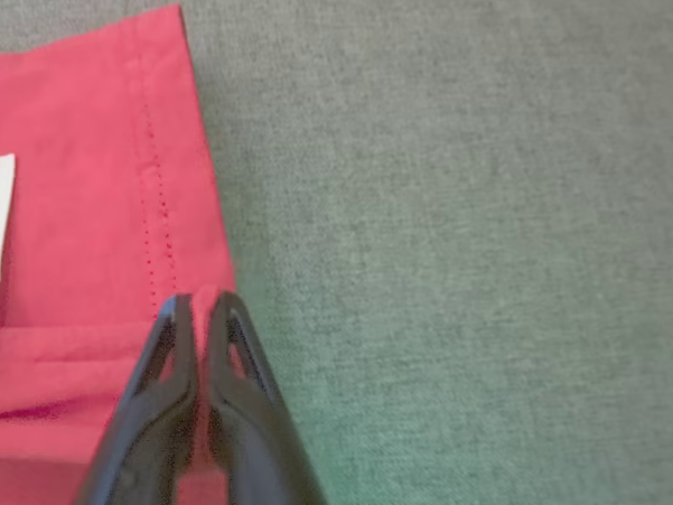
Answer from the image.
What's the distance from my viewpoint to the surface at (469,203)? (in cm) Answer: around 15.7 cm
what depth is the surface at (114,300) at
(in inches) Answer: around 4.7 in
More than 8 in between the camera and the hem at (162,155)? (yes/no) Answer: no
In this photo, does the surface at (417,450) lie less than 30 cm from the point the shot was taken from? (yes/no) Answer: yes
